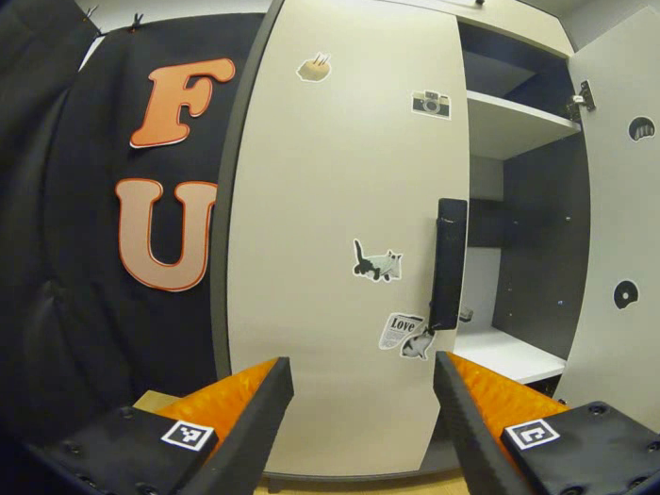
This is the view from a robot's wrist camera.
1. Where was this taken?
Indoors, in front of a cabinet
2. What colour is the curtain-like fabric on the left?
The fabric on the left is black.
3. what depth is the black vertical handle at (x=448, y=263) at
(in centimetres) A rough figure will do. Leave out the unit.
27
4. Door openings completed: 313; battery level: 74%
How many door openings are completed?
313 door openings have been completed.
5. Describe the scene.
A pale cabinet decorated with stickers stands in front of the camera, with its right door open to show mostly empty shelves. Dark fabric with large orange-toned letters hangs on the left. Two black and orange gripper fingers with square markers reach in from the bottom.
